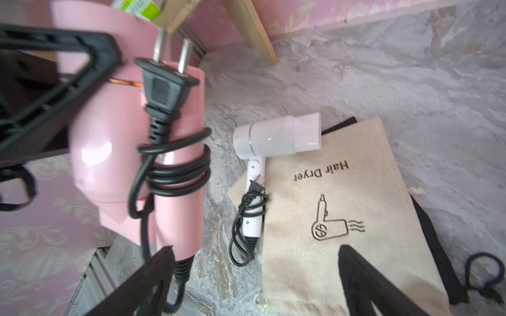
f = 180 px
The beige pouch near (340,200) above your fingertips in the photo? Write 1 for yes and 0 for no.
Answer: 1.
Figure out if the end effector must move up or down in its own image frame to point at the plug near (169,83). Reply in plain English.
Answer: Move up in the image.
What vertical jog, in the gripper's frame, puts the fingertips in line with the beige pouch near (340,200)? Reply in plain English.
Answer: Move 0.085 m down.
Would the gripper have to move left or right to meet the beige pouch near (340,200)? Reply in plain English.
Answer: Confirmed: right.
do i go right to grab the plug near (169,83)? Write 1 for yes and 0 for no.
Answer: 0
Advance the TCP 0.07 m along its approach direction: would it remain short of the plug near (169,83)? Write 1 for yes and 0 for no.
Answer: 0
